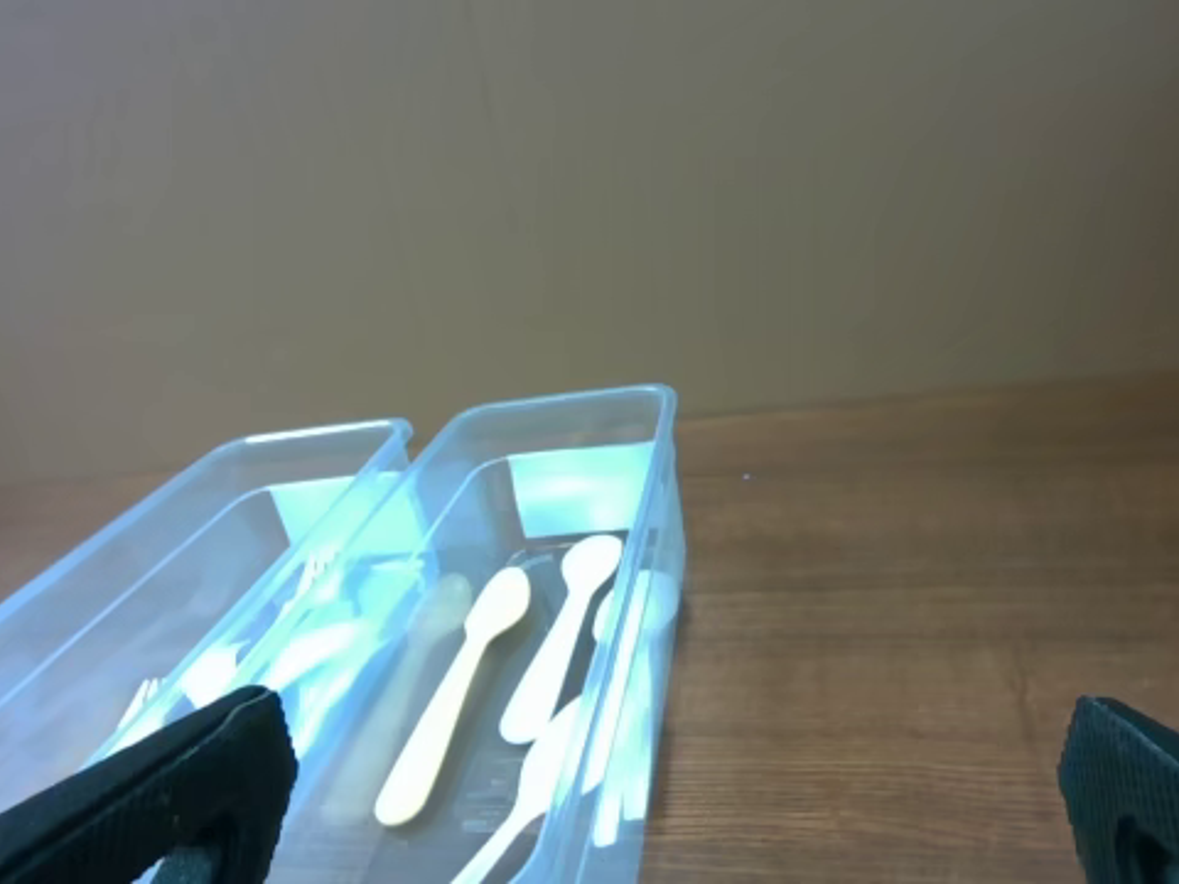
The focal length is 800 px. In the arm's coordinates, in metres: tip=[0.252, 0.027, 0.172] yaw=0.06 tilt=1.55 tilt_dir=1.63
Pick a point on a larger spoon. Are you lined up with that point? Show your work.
Larger spoon: at (593, 556)
Spot straight below the gripper: below the image
Offset right in the image ~ -0.079 m
Offset up in the image ~ 0.319 m
Image right, in the arm's axes = (cos(yaw), sin(yaw)) = (cos(0.06), sin(0.06)) = (0.998, 0.060)
Image up, in the arm's axes = (-sin(yaw), cos(yaw)) = (-0.060, 0.998)
Move = offset right * image right + offset up * image up = -0.079 * (0.998, 0.060) + 0.319 * (-0.060, 0.998) = (-0.098, 0.314) m
Target = tip + move = (0.252, 0.027) + (-0.098, 0.314) = (0.154, 0.341) m
Distance to move = sqrt((-0.098)**2 + 0.314**2) = 0.329 m
Lined up (within 0.02 m)? 0.329 >= 0.02, so no
